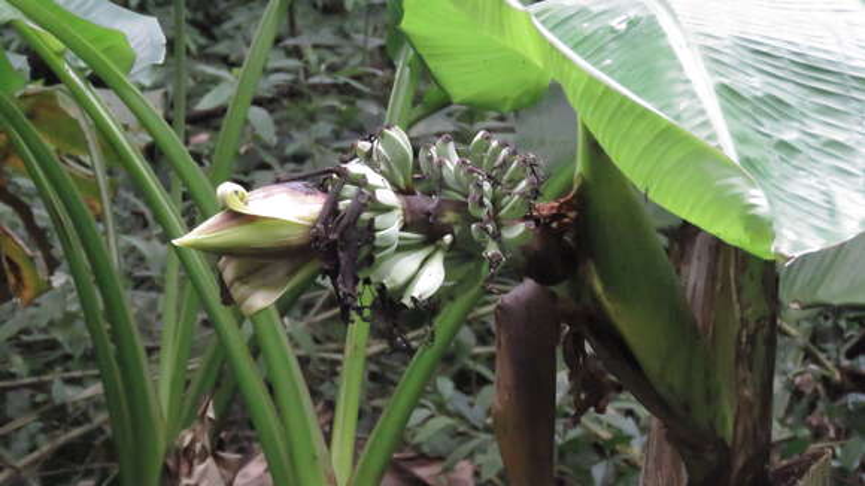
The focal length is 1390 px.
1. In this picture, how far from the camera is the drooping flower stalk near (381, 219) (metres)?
1.572 metres.
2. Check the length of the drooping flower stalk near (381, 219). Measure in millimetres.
It comes to about 425 millimetres.
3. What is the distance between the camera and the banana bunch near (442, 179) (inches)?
I'd say 66.2 inches.
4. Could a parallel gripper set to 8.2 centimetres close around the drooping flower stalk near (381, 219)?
no
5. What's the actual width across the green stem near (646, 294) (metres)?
Looks like 0.097 metres.
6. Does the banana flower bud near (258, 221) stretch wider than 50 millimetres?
yes
